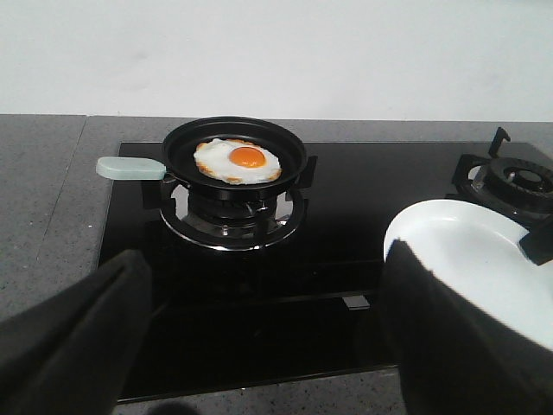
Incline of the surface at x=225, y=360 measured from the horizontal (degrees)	0 degrees
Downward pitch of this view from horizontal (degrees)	36 degrees
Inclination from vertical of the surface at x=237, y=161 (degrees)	80 degrees
